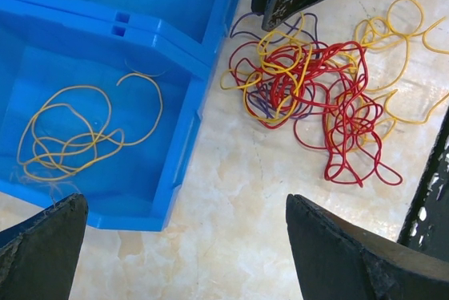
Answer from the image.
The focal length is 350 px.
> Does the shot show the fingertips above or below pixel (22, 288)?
Above
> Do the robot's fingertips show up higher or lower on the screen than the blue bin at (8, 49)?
Lower
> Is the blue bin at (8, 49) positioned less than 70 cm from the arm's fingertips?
Yes
